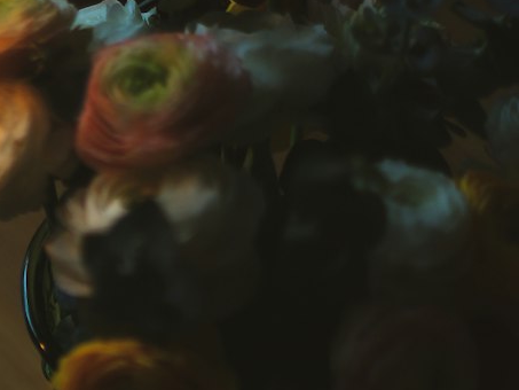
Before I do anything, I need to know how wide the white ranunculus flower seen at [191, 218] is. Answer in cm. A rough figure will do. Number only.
6
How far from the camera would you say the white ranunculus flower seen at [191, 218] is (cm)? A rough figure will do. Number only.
83
